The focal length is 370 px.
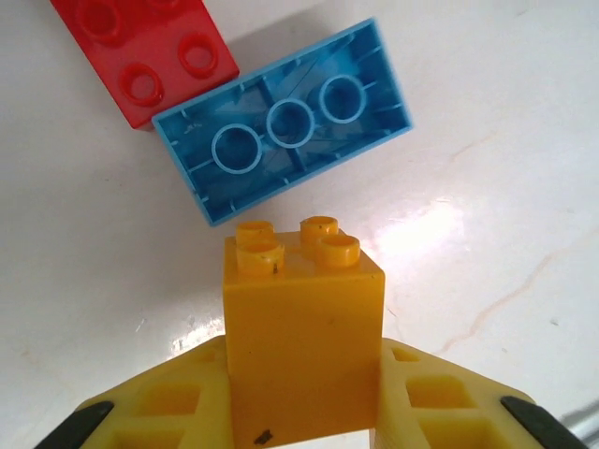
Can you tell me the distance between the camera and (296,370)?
7.3cm

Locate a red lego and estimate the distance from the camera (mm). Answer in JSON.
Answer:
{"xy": [141, 50], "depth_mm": 89}

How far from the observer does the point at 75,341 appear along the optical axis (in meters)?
0.119

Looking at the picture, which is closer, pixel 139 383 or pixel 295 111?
pixel 139 383

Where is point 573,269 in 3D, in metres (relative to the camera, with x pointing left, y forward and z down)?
(-0.119, 0.159, 0.020)

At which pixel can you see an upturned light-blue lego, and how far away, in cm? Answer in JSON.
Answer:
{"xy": [282, 122], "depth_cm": 10.0}

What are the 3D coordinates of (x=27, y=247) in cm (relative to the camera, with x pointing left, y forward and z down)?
(8.3, 11.0, 0.7)

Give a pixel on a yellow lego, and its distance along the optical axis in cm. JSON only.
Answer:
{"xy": [305, 318], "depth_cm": 7.1}

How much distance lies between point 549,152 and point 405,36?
7.5 centimetres

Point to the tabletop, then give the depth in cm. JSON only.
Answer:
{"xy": [486, 187], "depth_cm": 14.1}

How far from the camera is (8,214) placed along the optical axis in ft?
0.353

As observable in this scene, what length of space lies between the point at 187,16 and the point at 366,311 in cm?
8.2

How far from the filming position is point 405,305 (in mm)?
143

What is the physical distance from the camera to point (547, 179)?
0.146 metres

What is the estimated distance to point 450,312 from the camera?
0.149 m

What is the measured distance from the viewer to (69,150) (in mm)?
108

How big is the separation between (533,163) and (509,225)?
0.026m

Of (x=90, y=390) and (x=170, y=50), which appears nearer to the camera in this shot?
(x=170, y=50)

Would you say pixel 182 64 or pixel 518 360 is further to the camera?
pixel 518 360

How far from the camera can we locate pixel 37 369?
0.387 feet

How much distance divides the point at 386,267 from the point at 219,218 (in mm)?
69
